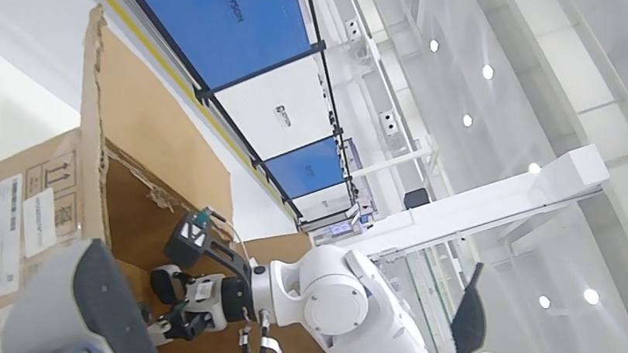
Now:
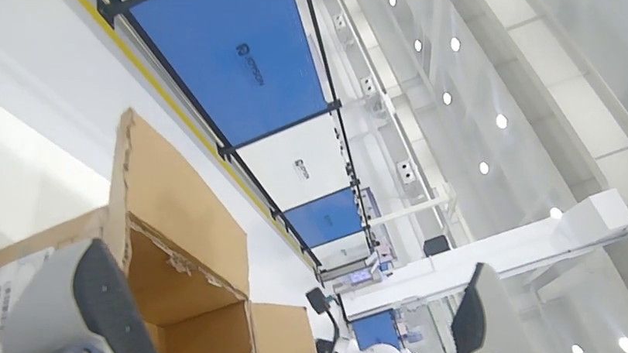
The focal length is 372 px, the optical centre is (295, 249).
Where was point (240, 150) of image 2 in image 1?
[218, 94]
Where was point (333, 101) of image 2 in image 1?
[317, 42]
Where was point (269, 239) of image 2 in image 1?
[250, 188]
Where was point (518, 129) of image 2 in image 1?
[503, 81]
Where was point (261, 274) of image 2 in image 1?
[244, 221]
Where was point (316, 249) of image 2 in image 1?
[297, 200]
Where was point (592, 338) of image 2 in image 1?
[559, 289]
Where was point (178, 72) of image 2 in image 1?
[150, 4]
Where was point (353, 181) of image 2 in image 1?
[336, 130]
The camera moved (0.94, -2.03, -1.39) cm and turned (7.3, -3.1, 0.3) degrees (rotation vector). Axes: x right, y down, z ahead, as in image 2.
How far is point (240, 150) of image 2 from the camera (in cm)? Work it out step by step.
Match in image 1: (218, 94)
Lens distortion: small
With the camera's turn undone = (218, 94) rotated by (-7.3, 3.1, -0.3) degrees = (241, 149)
Disparity in x = 241 - 240 = 1 px, too small to triangulate
Estimated depth ≈ 341.6 cm
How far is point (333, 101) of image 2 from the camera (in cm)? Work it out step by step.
Match in image 1: (317, 42)
Lens distortion: small
With the camera's turn undone = (317, 42) rotated by (-7.3, 3.1, -0.3) degrees = (334, 99)
Disparity in y = 99 - 101 = -2 px, too small to triangulate
Estimated depth ≈ 304.9 cm
